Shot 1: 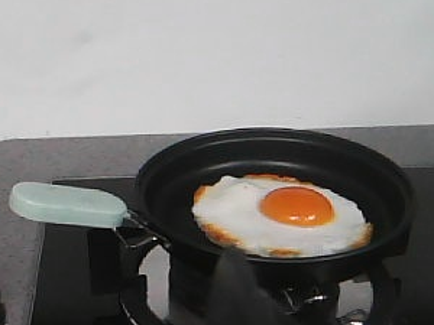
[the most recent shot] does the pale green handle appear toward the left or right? left
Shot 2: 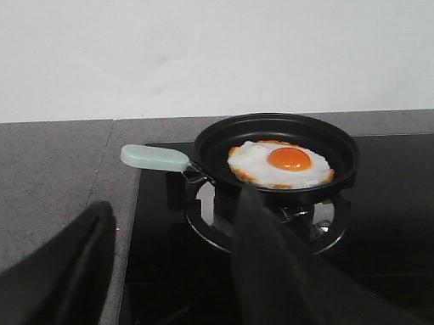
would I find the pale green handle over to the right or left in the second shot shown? left
